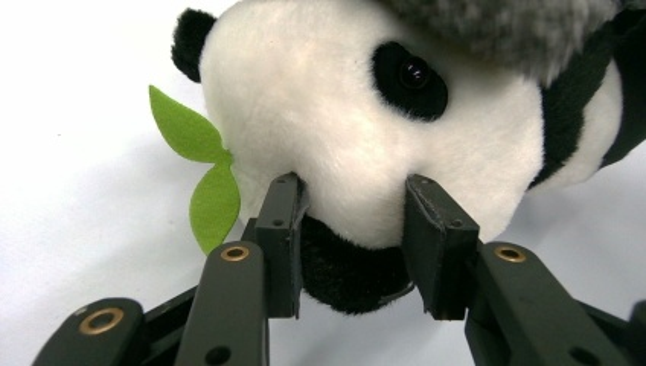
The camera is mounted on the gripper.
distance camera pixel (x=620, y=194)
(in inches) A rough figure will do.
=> Somewhere near 10 inches.
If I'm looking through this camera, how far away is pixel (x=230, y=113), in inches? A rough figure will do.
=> Estimated at 4 inches.
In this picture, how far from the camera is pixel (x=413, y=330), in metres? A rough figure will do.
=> It's 0.15 metres away.
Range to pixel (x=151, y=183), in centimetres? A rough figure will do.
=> That's 16 centimetres.
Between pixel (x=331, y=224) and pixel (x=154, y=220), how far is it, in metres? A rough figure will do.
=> About 0.10 metres.
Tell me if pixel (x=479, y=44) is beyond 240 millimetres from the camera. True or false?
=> False
